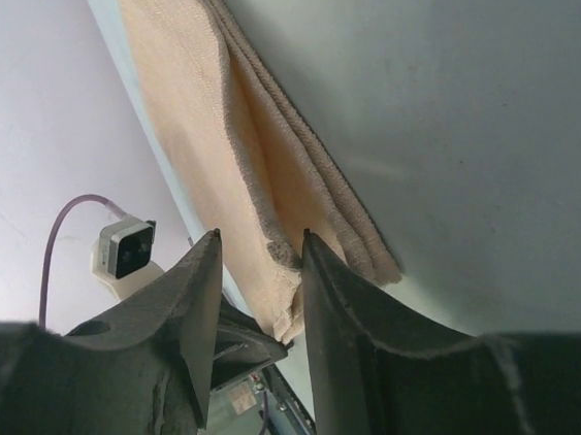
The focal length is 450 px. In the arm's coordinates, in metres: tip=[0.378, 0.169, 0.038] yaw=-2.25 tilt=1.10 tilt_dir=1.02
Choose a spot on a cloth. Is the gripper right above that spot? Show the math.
Cloth: at (254, 166)
Spot straight below the gripper: (273, 232)
Offset right in the image ≈ -0.025 m
Offset up in the image ≈ 0.003 m
Image right, in the arm's axes = (cos(yaw), sin(yaw)) = (cos(-2.25), sin(-2.25)) = (-0.628, -0.778)
Image up, in the arm's axes = (-sin(yaw), cos(yaw)) = (0.778, -0.628)
Move = offset right × image right + offset up × image up = -0.025 × (-0.628, -0.778) + 0.003 × (0.778, -0.628) = (0.018, 0.018) m
New position = tip + move = (0.378, 0.169) + (0.018, 0.018) = (0.396, 0.187) m
Distance to move = √(0.018² + 0.018²) = 0.025 m
Lined up (within 0.02 m)? 0.025 ≥ 0.02, so no
